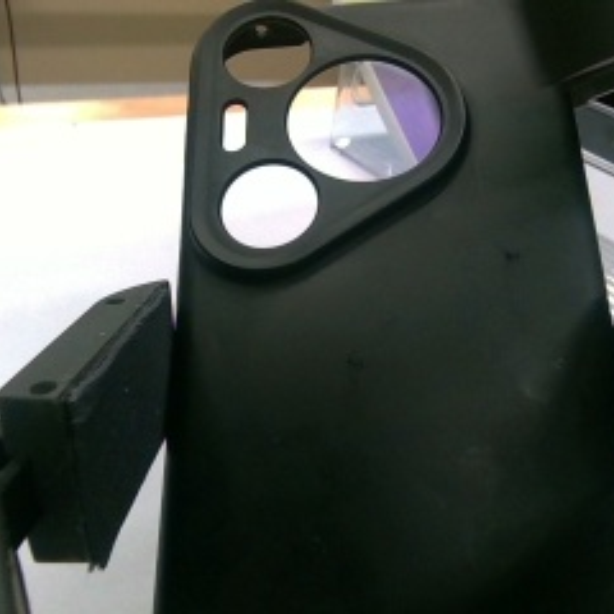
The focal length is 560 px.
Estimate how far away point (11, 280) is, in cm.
24.1
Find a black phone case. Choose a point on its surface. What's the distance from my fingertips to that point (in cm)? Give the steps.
Where the fingertips would meet: at (384, 317), depth ~ 11.2 cm
Black phone case: at (405, 477), depth ~ 8.7 cm
Forward = object depth - fingertip depth = 8.7 - 11.2 = -2.5 cm
Right of the fingertips ~ 0.1 cm
Down from the fingertips ~ 2.5 cm
Total distance = sqrt(forward**2 + right**2 + down**2) = sqrt((-2.5)**2 + 0.1**2 + 2.5**2) = 3.5 cm
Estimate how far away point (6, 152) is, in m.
0.33
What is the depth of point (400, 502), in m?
0.09
